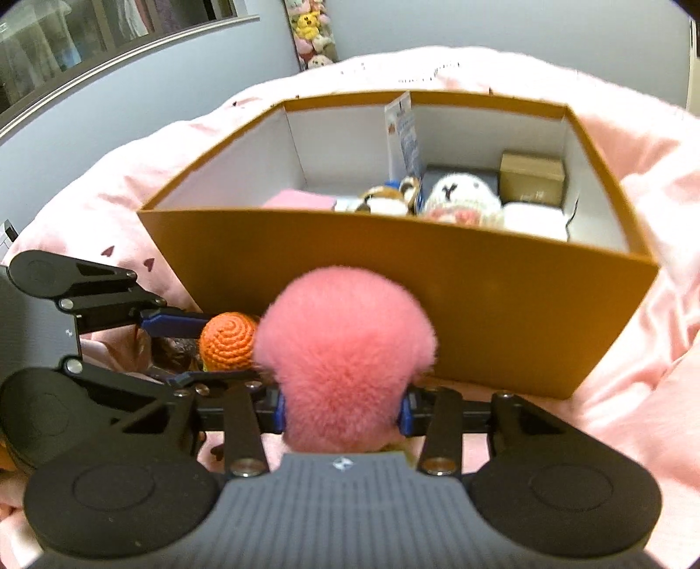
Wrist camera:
[request] What is the distance between pixel (325,64) and pixel (192,184), measured point to point?
A) 1.045 m
B) 0.244 m
C) 0.505 m
D) 2.161 m
[reply] D
[request] What is the distance between pixel (397,305) and pixel (556,349), measured point to point?
A) 0.203 m
B) 0.101 m
C) 0.025 m
D) 0.051 m
[reply] B
[request] What is the distance between pixel (179,383) and pixel (246,169), measured point to point?
A) 0.386 m
B) 0.227 m
[reply] B
[request] What's the camera depth reading for pixel (199,103)?
A) 0.652 m
B) 1.381 m
[reply] B
[request] I want to know how far pixel (556,349) is from the camera.
A) 0.029 m
B) 0.013 m
C) 0.140 m
D) 0.064 m
[reply] C
